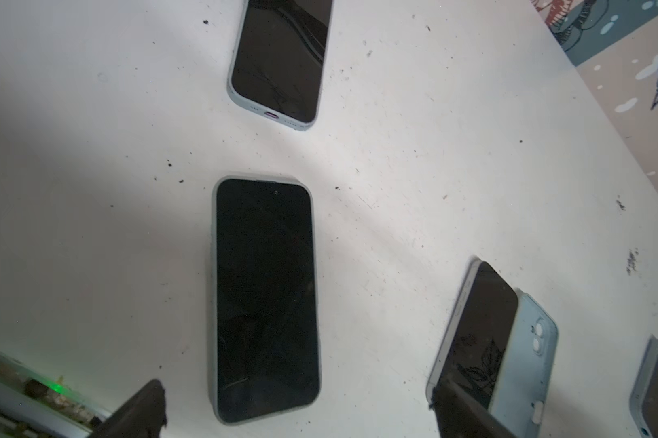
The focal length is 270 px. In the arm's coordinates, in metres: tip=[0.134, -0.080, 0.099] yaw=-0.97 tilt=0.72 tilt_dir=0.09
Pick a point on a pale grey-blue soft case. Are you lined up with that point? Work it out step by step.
Pale grey-blue soft case: pixel (519, 368)
Going straight down, the gripper lands at: (239, 341)
Gap right in the picture ≈ 0.306 m
Gap up in the picture ≈ -0.054 m
Picture right, in the arm's axes = (cos(yaw), sin(yaw)) = (cos(-0.97), sin(-0.97)) = (0.565, -0.825)
Picture up, in the arm's axes = (-sin(yaw), cos(yaw)) = (0.825, 0.565)
Move = gap right × picture right + gap up × picture up = 0.306 × (0.565, -0.825) + (-0.054) × (0.825, 0.565) = (0.128, -0.283) m
New position = tip + move = (0.134, -0.080) + (0.128, -0.283) = (0.262, -0.363) m
Distance to move = √(0.128² + (-0.283)²) = 0.311 m
Lined up (within 0.02 m)? 0.311 ≥ 0.02, so no
